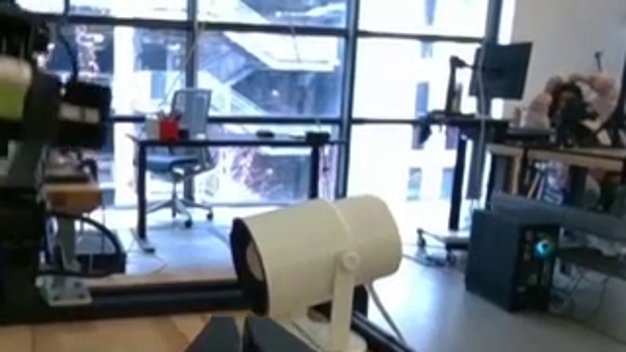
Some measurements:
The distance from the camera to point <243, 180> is 449.9 centimeters.
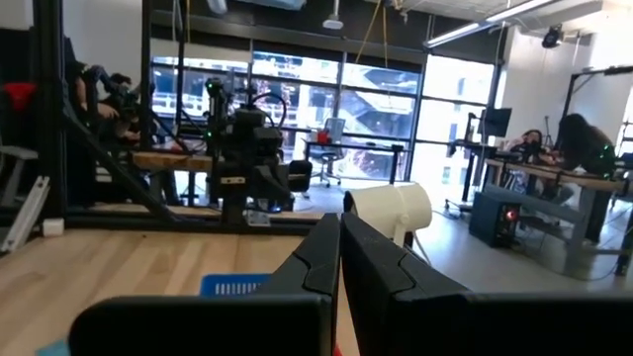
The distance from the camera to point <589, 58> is 360.2 centimeters.
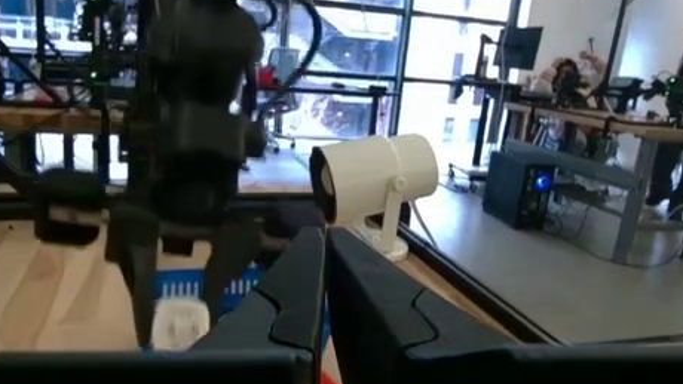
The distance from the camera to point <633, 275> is 293.1 centimeters.
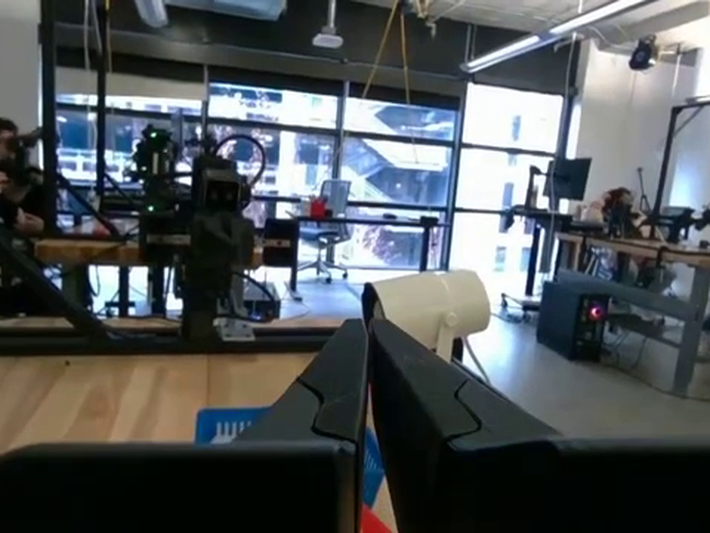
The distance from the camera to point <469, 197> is 477.3 centimeters.
